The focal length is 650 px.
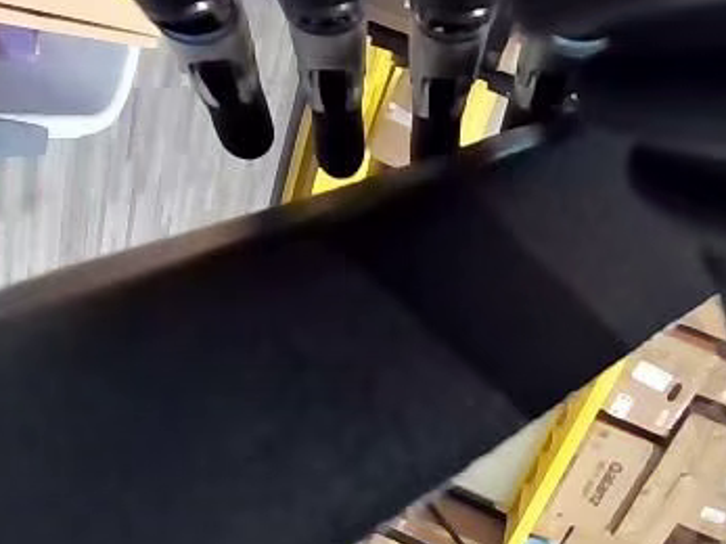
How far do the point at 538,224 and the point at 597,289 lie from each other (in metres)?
0.016

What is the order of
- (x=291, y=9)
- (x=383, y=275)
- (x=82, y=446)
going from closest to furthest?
(x=82, y=446), (x=383, y=275), (x=291, y=9)

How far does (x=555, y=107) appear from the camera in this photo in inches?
6.40

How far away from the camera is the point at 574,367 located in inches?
4.24

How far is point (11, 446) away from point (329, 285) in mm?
50

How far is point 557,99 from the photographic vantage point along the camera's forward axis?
0.536ft

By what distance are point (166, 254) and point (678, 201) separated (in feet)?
0.253

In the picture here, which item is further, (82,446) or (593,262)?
(593,262)

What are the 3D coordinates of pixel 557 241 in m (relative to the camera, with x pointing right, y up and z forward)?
(0.035, 0.005, 0.117)

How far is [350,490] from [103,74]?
61.5 centimetres

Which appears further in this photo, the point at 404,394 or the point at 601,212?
the point at 601,212

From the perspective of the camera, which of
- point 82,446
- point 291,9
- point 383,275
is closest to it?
point 82,446

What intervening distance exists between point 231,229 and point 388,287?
0.097 feet

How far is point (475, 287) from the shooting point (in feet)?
0.360

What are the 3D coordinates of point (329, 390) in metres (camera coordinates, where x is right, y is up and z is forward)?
(-0.005, -0.018, 0.100)

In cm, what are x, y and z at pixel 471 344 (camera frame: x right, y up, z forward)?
(1.8, -1.2, 10.5)

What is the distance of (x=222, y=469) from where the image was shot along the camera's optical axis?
0.295 feet

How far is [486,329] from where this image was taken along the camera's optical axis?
107 mm

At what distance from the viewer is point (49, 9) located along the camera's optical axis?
47.1cm

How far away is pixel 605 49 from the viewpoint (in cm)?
6.7

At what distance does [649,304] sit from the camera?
116 mm

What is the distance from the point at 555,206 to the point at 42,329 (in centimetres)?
8.7
